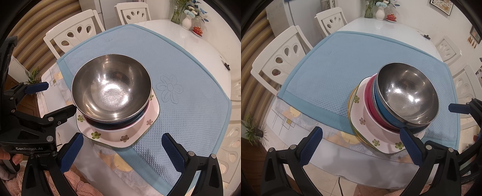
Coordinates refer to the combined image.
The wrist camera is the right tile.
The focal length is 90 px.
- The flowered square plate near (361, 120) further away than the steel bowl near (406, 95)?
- Yes
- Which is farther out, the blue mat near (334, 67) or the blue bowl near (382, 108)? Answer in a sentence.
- In this photo, of the blue mat near (334, 67) and the blue bowl near (382, 108), the more distant one is the blue mat.
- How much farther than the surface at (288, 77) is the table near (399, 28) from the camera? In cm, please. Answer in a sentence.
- Taking the surface at (288, 77) as the reference, the table near (399, 28) is farther away by 24.1 cm.
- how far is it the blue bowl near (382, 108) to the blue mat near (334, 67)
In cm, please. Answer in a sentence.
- The distance from the blue bowl near (382, 108) to the blue mat near (334, 67) is 23.0 cm.
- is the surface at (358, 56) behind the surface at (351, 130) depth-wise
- Yes
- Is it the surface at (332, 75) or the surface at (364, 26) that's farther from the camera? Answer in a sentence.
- Of the surface at (332, 75) and the surface at (364, 26), the more distant from the viewpoint is the surface at (364, 26).
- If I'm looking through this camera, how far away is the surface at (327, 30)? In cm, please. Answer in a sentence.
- The surface at (327, 30) lies at roughly 43.6 cm from the camera.
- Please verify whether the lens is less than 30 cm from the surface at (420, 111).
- Yes
